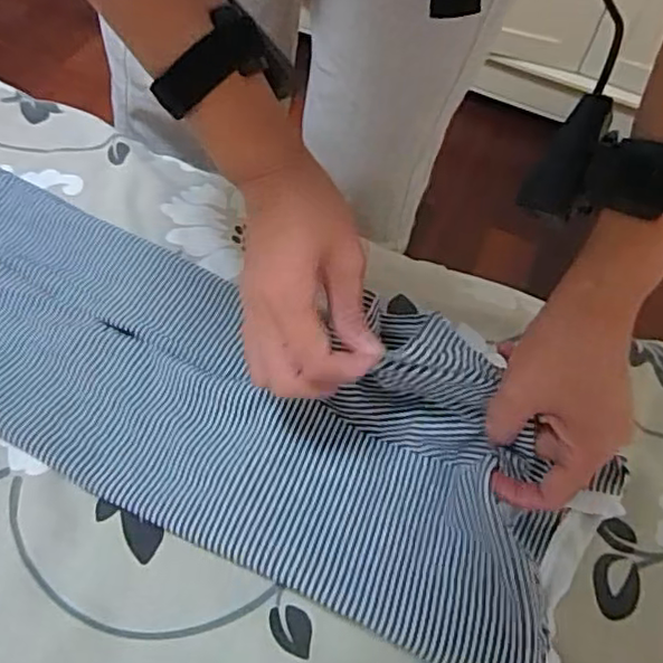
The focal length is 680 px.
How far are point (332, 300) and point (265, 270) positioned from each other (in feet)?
0.134

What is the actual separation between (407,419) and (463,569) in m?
0.093

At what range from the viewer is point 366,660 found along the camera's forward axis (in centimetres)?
39.6

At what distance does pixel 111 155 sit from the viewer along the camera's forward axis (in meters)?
0.595

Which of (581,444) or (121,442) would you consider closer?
(581,444)

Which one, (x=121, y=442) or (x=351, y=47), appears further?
(x=351, y=47)

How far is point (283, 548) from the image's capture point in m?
0.423

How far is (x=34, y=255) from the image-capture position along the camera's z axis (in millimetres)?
511

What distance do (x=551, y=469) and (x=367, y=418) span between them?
0.379 ft

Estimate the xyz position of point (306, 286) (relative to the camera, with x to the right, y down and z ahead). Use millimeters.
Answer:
(-13, -23, 345)

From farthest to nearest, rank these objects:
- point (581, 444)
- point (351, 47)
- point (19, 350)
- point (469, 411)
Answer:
1. point (351, 47)
2. point (19, 350)
3. point (469, 411)
4. point (581, 444)

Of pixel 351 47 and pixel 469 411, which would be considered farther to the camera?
pixel 351 47

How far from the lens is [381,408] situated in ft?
1.436

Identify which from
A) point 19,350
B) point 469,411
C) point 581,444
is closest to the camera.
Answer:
point 581,444

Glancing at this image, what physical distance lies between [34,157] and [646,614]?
0.577 metres

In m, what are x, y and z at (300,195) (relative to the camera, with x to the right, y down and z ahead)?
(-0.017, -0.073, 0.360)

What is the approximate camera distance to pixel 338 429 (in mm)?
443

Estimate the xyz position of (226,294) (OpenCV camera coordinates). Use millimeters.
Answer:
(-80, -28, 507)

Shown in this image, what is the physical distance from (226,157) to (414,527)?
247 mm

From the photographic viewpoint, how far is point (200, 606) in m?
0.404

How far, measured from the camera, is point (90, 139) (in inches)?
24.16

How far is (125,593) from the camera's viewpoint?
40.2 cm

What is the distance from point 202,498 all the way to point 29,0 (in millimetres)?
1684
